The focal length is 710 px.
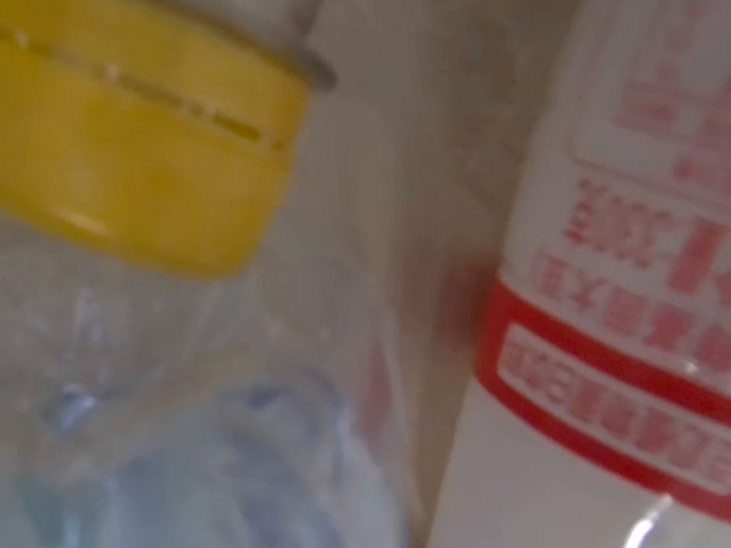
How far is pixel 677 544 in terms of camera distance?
0.302ft

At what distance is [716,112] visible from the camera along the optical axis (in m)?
0.08

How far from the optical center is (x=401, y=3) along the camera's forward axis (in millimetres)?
110

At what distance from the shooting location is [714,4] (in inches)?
3.05

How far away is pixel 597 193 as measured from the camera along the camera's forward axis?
0.08 metres

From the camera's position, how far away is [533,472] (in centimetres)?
9.2

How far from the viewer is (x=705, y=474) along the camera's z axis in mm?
88

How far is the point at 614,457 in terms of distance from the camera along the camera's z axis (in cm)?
8.9

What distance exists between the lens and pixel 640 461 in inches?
3.47
